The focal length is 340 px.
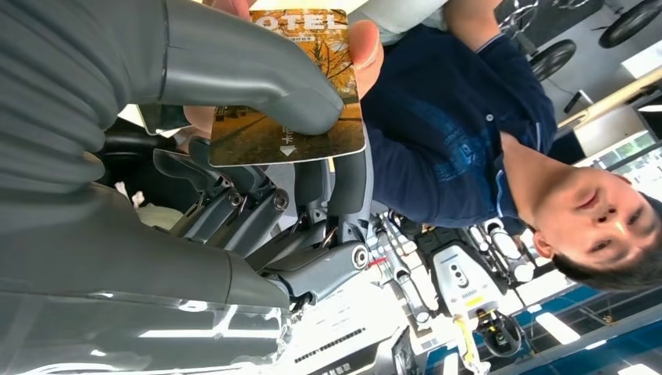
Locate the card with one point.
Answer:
(331, 140)

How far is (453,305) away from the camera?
5.041ft

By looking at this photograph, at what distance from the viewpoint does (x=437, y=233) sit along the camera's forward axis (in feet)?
5.788
